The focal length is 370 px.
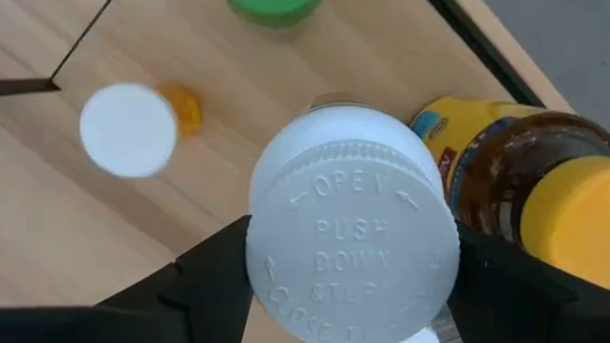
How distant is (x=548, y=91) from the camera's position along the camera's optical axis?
0.921ft

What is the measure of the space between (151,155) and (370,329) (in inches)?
5.34

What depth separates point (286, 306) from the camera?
0.09 m

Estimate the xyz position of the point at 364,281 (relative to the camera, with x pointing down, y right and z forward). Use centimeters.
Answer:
(2.5, 1.4, 8.5)

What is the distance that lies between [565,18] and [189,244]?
1266mm

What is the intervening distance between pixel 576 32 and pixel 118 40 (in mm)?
1308

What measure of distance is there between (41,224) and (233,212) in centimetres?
17.3

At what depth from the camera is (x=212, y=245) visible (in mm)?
84

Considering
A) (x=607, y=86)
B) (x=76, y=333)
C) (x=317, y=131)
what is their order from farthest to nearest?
(x=607, y=86)
(x=317, y=131)
(x=76, y=333)

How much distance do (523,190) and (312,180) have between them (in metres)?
0.10

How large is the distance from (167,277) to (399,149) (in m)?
0.06

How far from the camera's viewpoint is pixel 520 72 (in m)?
0.27

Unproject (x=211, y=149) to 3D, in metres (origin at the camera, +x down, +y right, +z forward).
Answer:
(-0.015, -0.062, 0.250)

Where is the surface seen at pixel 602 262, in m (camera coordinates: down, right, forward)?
(0.031, 0.102, 0.122)

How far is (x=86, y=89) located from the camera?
0.24 meters

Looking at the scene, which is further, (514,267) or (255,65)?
(255,65)

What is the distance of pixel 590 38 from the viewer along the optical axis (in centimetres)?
108.0

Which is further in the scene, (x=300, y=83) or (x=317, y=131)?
(x=300, y=83)

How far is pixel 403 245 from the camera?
0.08m

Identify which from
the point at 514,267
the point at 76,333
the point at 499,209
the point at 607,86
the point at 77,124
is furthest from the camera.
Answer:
the point at 607,86

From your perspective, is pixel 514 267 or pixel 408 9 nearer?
pixel 514 267

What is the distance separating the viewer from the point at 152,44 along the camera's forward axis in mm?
231

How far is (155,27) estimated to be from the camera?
22.9cm
